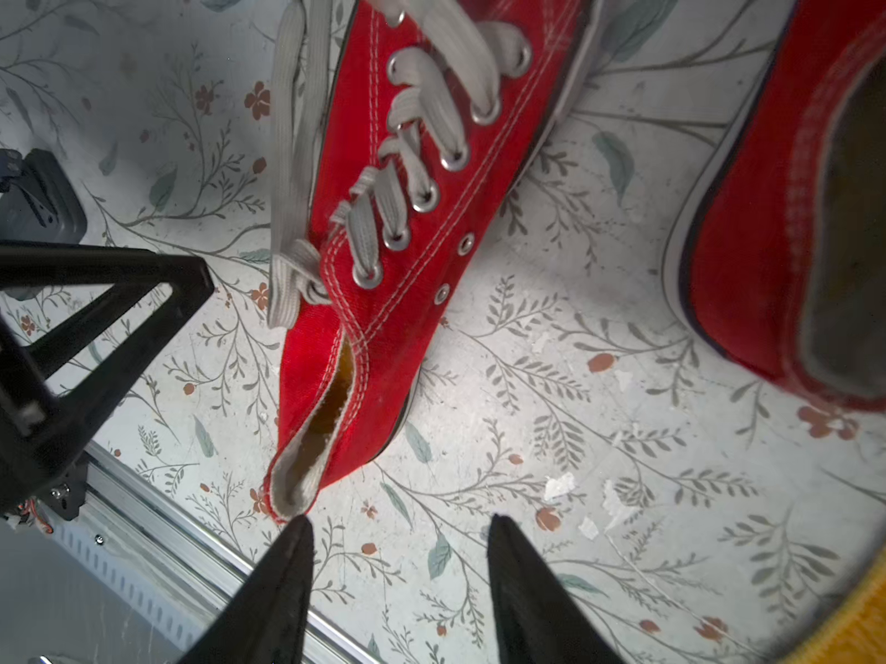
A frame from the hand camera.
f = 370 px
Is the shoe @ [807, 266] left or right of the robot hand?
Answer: right
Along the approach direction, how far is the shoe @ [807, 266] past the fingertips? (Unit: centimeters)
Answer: 2.0cm
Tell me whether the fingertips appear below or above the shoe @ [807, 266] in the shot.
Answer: below
